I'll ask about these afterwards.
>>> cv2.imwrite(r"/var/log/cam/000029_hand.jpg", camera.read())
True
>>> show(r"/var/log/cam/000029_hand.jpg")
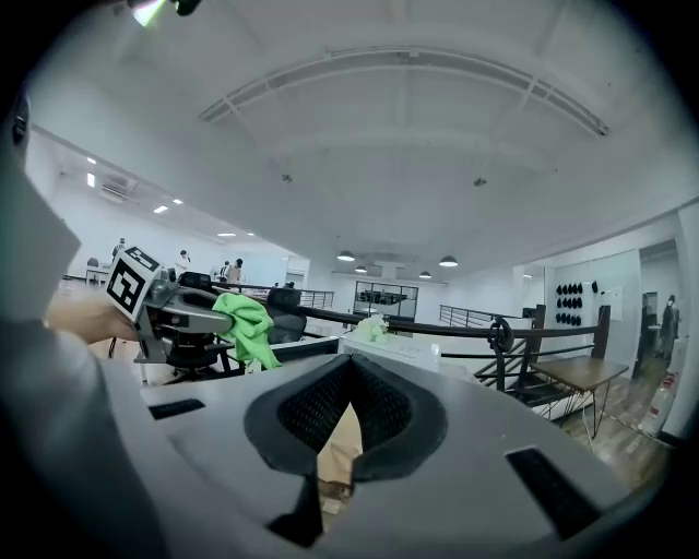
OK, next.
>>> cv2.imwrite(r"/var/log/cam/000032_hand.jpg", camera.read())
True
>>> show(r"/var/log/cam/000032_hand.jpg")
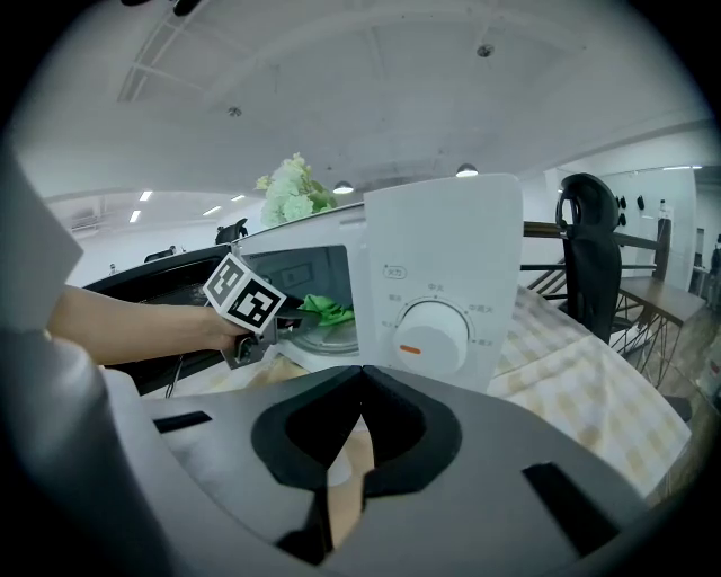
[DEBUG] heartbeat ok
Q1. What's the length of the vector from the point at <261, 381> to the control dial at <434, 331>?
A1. It comes to 0.33 m.

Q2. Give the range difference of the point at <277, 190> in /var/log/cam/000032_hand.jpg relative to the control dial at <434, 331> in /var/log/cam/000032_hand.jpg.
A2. Around 0.15 m deeper.

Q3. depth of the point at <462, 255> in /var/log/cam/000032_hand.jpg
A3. I'd say 0.07 m.

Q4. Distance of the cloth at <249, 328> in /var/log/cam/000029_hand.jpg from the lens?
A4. Depth: 0.22 m.

